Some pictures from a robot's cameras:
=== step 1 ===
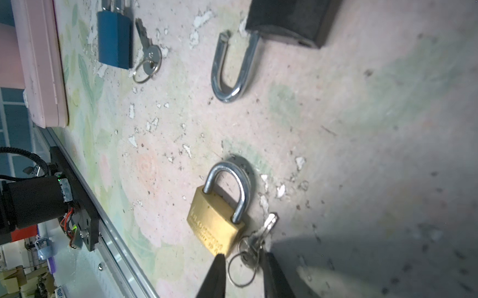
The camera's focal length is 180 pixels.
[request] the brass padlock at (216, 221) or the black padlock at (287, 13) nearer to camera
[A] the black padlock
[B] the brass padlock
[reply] A
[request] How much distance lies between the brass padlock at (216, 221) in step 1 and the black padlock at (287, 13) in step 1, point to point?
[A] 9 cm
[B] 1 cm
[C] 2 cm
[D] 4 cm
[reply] A
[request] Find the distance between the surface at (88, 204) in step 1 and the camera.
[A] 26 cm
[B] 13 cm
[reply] A
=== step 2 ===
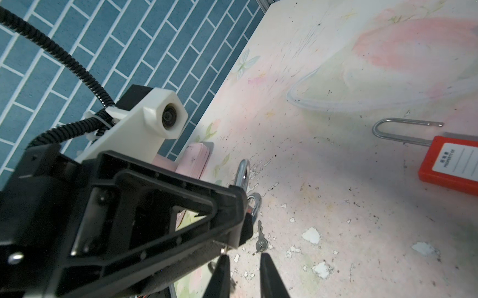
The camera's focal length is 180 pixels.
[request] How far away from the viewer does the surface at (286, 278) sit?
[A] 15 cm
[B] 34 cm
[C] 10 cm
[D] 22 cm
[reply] D
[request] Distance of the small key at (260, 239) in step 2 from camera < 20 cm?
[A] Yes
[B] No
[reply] B
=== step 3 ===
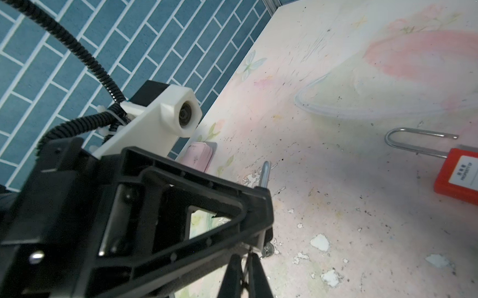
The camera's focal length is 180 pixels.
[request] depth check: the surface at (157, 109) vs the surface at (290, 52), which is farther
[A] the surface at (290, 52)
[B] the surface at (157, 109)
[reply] A
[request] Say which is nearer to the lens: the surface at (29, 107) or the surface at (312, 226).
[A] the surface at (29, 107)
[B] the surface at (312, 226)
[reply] B
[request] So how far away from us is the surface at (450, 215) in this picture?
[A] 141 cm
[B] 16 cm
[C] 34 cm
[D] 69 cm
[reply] B
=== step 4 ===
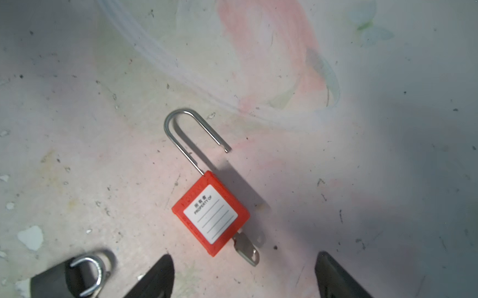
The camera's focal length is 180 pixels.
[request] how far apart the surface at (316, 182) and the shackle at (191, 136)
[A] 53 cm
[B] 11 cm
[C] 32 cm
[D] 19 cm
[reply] B
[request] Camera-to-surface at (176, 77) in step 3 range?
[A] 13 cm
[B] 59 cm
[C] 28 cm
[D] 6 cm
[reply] B
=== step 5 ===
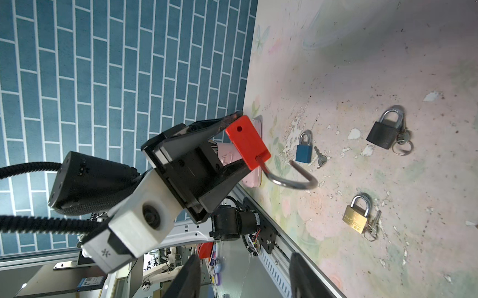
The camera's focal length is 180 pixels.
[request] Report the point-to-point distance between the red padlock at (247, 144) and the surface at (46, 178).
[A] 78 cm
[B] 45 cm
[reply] A
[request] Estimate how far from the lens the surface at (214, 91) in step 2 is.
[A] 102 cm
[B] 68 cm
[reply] B
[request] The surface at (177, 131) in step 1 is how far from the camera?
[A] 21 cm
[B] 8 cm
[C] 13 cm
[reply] C
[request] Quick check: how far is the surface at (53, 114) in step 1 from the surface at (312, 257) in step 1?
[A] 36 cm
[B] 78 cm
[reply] A
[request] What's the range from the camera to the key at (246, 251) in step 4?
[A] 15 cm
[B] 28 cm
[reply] A
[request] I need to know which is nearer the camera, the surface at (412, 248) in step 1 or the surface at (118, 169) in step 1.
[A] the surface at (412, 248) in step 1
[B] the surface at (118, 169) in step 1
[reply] A
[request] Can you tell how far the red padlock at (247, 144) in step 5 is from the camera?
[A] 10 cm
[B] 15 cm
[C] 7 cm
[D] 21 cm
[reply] B
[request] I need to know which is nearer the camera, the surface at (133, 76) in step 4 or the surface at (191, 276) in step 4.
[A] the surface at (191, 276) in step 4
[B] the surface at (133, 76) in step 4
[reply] A
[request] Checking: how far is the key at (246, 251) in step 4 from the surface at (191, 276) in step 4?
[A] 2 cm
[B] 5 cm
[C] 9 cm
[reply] B
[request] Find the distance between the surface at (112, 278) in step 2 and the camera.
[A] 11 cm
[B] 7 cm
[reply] B
